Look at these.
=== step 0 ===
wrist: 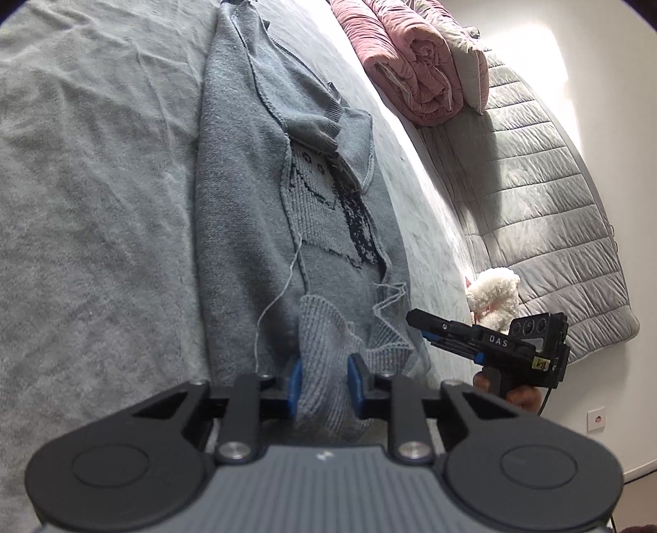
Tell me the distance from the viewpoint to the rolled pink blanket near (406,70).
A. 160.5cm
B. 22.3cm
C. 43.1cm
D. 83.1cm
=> D.
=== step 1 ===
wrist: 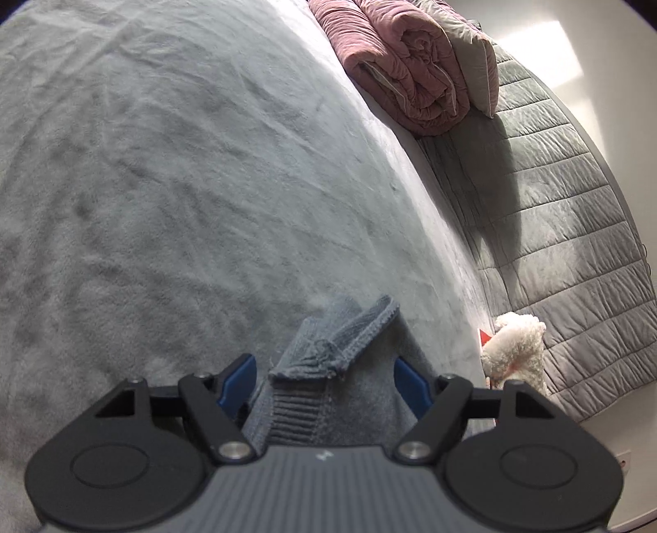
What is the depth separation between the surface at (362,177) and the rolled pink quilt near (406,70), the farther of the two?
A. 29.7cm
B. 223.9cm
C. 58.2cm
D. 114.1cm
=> A.
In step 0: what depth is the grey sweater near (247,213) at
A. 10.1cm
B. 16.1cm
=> B.
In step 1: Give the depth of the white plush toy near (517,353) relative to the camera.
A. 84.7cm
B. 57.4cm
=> B.
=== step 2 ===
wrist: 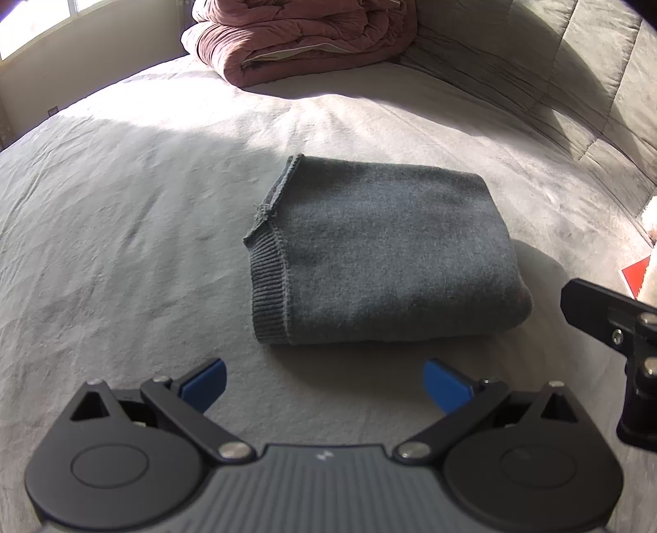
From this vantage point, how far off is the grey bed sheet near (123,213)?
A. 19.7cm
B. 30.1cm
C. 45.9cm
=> B.
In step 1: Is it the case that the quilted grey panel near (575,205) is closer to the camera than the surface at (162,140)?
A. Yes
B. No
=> B.
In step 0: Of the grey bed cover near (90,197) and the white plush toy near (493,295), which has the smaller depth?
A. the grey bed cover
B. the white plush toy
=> A.
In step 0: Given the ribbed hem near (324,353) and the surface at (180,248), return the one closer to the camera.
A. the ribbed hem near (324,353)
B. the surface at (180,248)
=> B.
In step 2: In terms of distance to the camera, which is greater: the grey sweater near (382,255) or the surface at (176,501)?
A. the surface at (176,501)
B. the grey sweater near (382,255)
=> B.
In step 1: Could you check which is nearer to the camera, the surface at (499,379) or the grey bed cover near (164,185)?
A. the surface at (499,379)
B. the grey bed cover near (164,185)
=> B.
